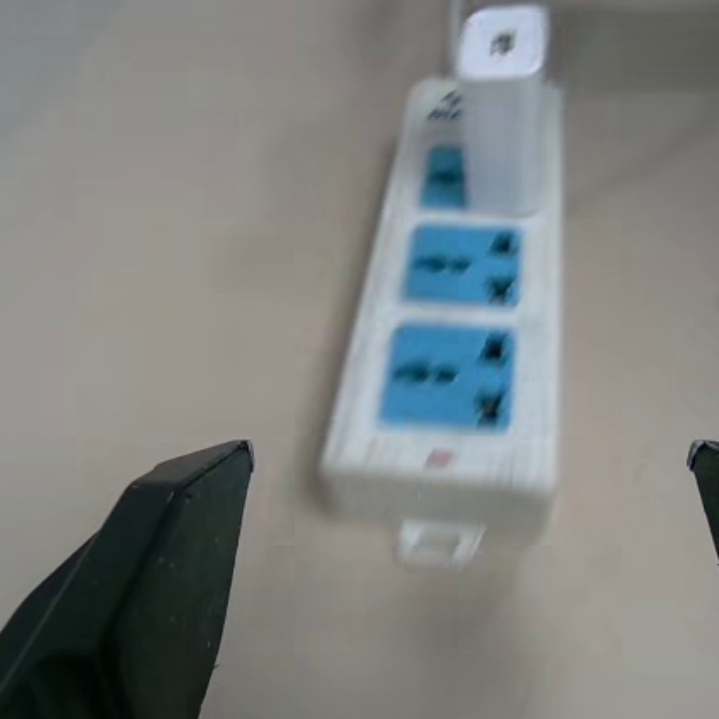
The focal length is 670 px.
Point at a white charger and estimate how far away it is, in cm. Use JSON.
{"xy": [503, 41], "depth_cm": 19.1}
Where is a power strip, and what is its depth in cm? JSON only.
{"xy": [443, 435], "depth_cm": 17.9}
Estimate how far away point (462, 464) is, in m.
0.174
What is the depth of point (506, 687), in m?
0.179
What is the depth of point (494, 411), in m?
0.181
